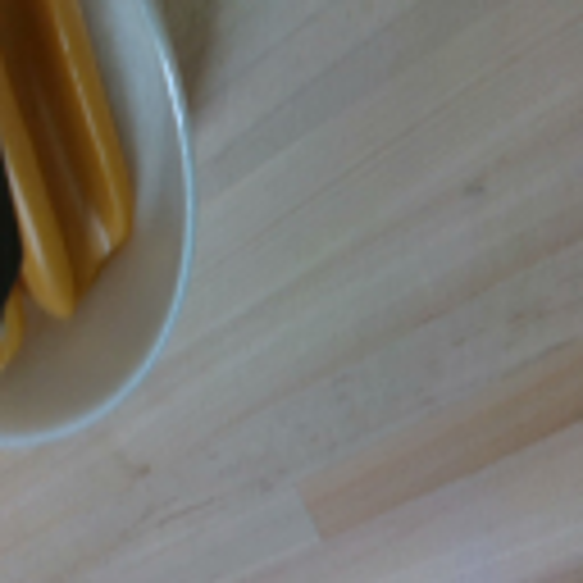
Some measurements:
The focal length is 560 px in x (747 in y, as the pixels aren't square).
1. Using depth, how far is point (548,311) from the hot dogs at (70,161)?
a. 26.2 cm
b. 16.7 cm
b
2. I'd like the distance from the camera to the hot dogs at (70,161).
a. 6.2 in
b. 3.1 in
a
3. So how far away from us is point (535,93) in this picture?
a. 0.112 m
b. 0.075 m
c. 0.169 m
c
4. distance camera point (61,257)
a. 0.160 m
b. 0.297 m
a
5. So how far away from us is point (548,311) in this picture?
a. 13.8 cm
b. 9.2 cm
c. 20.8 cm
c
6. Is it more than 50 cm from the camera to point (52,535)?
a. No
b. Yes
a
